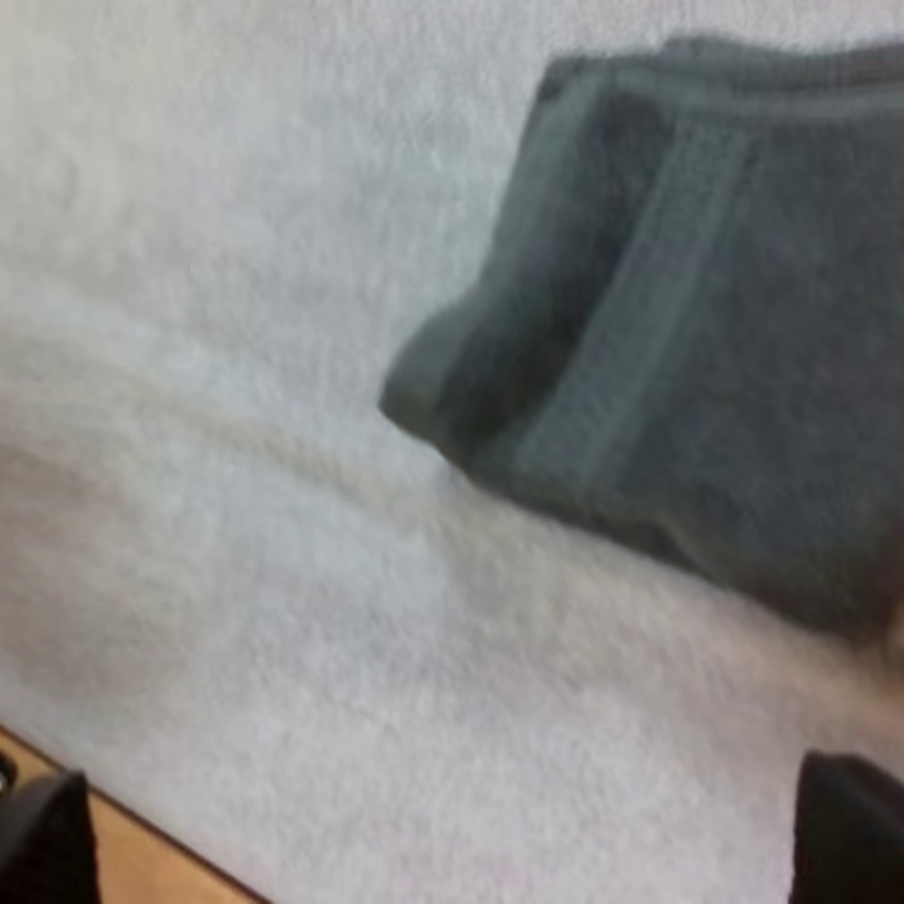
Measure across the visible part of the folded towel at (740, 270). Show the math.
Actual size ≈ 16.6 cm
Endpoints: (625, 543), (833, 53)
Size in pixels = √((833 - 625)² + (543 - 53)²) = 532 px
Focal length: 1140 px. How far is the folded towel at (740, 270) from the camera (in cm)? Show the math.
Depth = focal length · actual size / size in pixels = 1140 · 16.6 / 532 = 35.6 cm
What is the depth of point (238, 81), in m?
0.50
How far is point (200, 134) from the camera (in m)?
0.51
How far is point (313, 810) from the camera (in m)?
0.45
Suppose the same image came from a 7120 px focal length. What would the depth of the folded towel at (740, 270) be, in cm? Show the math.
Depth = focal length · actual size / size in pixels = 7120 · 16.6 / 532 = 222.2 cm
